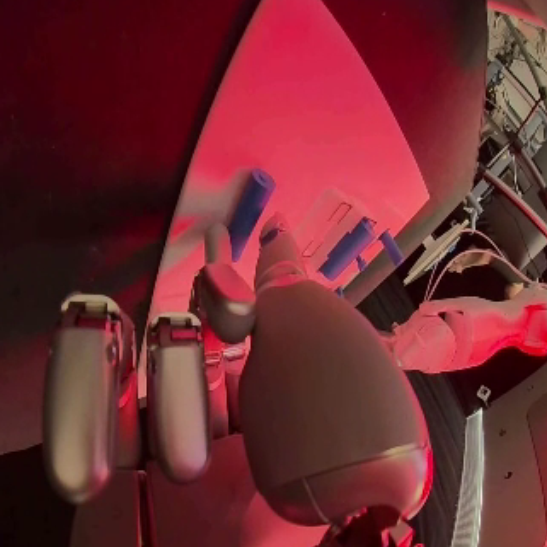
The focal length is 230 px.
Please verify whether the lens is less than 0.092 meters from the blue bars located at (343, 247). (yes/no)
no
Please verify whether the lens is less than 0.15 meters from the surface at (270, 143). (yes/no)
yes
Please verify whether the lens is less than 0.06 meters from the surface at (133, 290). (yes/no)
no
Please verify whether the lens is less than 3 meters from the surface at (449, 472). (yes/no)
yes
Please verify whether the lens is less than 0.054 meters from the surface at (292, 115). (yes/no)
no
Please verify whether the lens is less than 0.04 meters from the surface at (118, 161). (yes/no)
no
